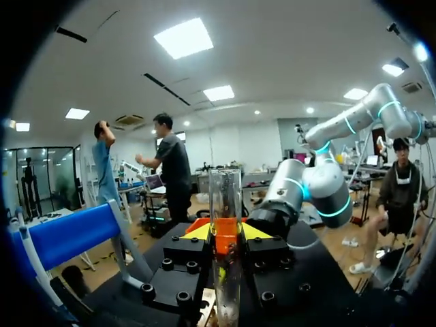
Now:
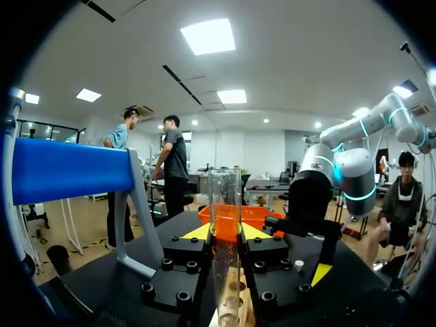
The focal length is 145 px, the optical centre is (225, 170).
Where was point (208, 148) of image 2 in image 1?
[203, 146]
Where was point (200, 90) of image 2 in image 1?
[186, 92]
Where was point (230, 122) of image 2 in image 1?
[221, 118]
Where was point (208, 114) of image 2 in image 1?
[198, 113]
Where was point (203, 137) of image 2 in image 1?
[197, 136]
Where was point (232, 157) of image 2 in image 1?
[228, 152]
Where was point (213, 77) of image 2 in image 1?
[197, 77]
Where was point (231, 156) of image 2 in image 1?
[226, 151]
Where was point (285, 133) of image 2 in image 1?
[278, 121]
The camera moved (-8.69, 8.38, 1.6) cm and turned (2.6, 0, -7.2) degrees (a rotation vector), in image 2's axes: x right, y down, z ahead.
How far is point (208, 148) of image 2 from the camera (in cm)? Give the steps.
Same point in image 1: (203, 146)
Lens distortion: small
With the camera's turn undone = (203, 146) rotated by (-2.6, 0, 7.2) degrees = (206, 150)
Disparity in x = 206 - 208 = -2 px, too small to triangulate
Depth by eye ≈ 552.8 cm
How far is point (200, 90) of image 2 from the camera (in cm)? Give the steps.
Same point in image 1: (186, 92)
Lens distortion: too large to triangulate
Depth by eye ≈ 274.9 cm
